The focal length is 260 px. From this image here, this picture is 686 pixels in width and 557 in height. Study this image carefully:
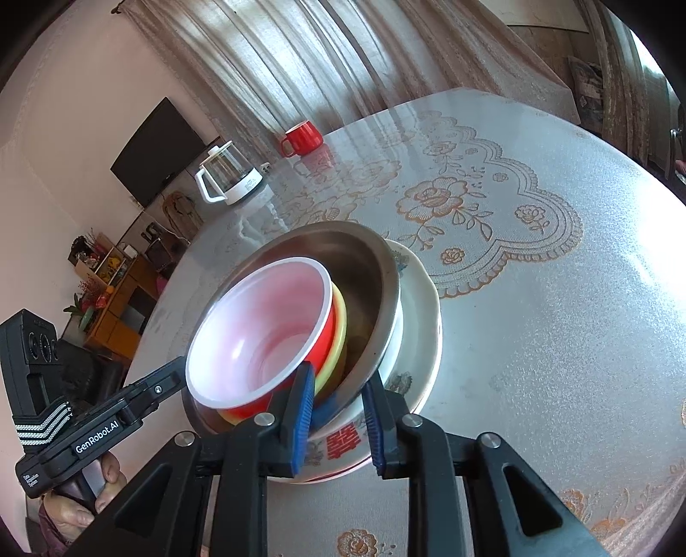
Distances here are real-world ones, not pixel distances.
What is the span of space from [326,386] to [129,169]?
272.7 cm

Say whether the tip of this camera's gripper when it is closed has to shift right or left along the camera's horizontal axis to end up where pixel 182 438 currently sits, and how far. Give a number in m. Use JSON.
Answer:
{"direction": "left", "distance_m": 0.049}

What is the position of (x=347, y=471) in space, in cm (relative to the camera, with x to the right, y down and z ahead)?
(0.5, 9.1, 11.8)

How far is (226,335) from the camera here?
0.189 m

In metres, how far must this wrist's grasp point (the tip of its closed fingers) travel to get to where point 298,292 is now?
0.072

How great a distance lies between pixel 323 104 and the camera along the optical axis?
141.0cm

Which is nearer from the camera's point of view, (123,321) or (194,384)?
(194,384)

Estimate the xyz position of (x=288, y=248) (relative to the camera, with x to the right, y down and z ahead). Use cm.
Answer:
(-4.0, -4.1, 20.9)

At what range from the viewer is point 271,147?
1660 mm

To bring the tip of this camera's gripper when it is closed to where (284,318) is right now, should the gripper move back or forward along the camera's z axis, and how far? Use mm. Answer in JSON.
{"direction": "forward", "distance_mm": 65}

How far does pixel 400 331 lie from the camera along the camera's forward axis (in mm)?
142

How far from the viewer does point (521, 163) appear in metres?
0.236

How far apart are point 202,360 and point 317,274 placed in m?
0.103

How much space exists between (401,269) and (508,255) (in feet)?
0.323

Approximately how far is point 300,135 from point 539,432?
2.513 ft

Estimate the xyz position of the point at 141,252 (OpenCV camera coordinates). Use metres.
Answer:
(-2.243, -0.541, 2.372)

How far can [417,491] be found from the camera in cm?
4.9

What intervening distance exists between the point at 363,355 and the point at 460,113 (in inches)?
22.11

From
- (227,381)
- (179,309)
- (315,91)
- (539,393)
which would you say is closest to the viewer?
(539,393)

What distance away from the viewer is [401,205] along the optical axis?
292 mm

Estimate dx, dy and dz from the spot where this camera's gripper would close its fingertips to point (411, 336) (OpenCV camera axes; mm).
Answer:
(40, -16, 13)

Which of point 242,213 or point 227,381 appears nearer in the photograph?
point 227,381

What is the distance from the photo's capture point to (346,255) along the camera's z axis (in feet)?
0.580

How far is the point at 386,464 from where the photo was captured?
2.49 inches

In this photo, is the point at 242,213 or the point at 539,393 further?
the point at 242,213

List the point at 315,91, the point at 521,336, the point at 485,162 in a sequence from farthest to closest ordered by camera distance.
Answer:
the point at 315,91 → the point at 485,162 → the point at 521,336

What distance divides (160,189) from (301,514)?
2.601m
